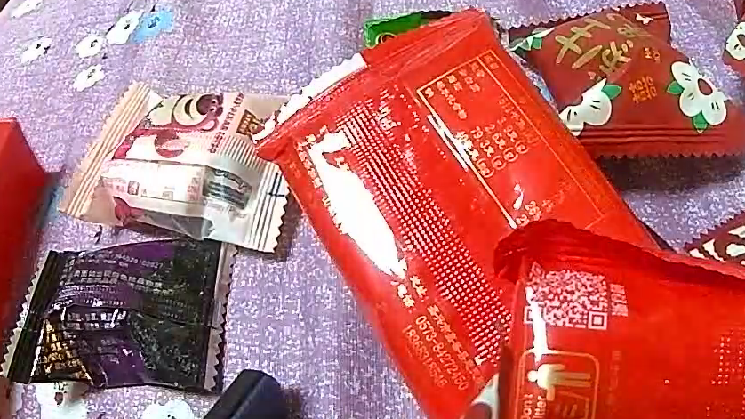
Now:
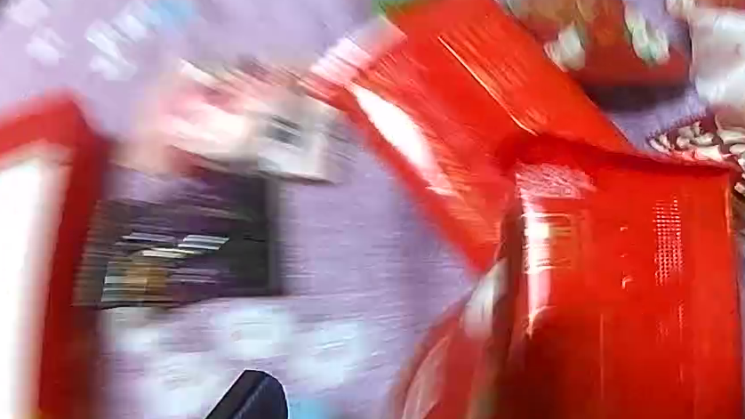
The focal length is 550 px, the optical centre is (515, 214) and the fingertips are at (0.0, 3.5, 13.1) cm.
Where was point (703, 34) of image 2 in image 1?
out of view
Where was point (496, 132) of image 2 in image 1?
[470, 219]
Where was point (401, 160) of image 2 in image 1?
[350, 244]
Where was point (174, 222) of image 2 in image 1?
[105, 287]
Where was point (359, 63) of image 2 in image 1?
[315, 113]
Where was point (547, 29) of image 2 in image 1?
[564, 77]
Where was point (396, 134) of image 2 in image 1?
[347, 210]
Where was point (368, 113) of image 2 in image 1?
[314, 179]
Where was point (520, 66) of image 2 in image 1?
[515, 130]
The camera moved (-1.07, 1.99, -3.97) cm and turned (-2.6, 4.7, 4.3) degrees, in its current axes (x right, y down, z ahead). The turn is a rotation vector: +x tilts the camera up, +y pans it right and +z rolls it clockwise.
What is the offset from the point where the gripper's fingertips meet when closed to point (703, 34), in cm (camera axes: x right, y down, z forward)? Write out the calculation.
Match in image 1: out of view, so can't triangulate
Estimated depth ≈ 15.9 cm
Right of the camera ≈ 5.9 cm
Down from the camera ≈ -5.7 cm
From the fingertips = (right, down, depth) − fingertips = (5.9, -5.7, 15.9) − (0.0, 3.5, 13.1) = (5.9, -9.2, 2.8) cm
Would the fingertips close on that exact spot? no
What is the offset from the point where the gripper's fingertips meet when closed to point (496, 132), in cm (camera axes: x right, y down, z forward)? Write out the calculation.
Match in image 1: (470, 219)
Lens distortion: small
Without the rotation = (470, 219) rotated by (2.6, -4.7, -4.3) degrees = (424, 199)
Shift in x = 424 − 496 = -72 px
Pixels from centre = 424 − 515 = -91 px
Depth = (focal length × move right − pixels from centre × move ahead) ÷ shift = (550 × (-1.07) − (-91) × (-3.97)) ÷ (-72) = (-588.5 − 361.27) ÷ (-72) = -949.77 ÷ (-72) = 13.2 cm
Right of the camera = (x − centre x) × depth ÷ focal length = (496 − 515) × 13.2 ÷ 550 = -0.5 cm
Down from the camera = (y − centre y) × depth ÷ focal length = (132 − 214) × 13.2 ÷ 550 = -2.0 cm
From the fingertips = (right, down, depth) − fingertips = (-0.5, -2.0, 13.2) − (0.0, 3.5, 13.1) = (-0.5, -5.5, 0.1) cm
Would the fingertips close on that exact spot? no
